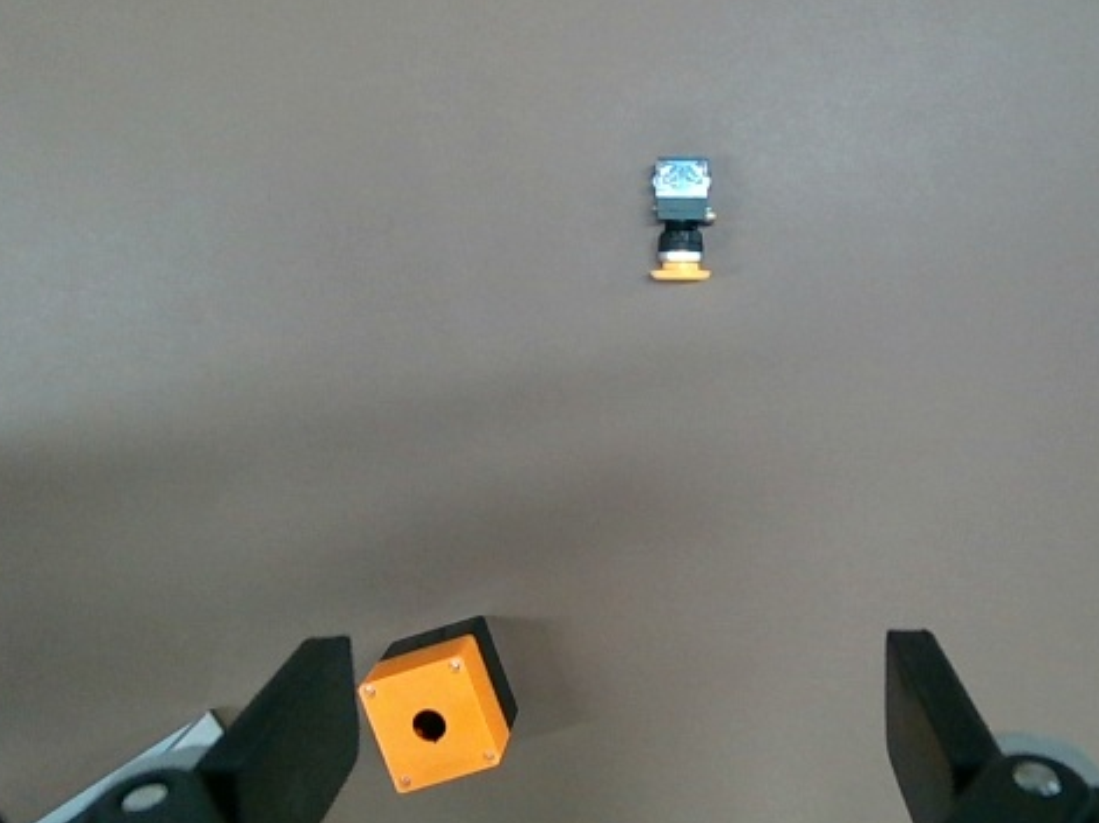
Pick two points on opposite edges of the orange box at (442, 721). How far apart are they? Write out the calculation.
Real span ≈ 9.0 cm
Opposite edges: (417, 641), (459, 777)
Apparent span = sqrt((459 - 417)^2 + (777 - 641)^2) = 142 px
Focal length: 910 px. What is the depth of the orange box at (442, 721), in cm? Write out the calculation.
Distance = focal length * real span / apparent span = 910 * 9.0 / 142 = 57.7 cm
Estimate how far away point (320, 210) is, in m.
0.606
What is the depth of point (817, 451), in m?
0.614
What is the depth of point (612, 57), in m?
0.592
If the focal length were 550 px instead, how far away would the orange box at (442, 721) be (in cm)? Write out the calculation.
Distance = focal length * real span / apparent span = 550 * 9.0 / 142 = 34.9 cm
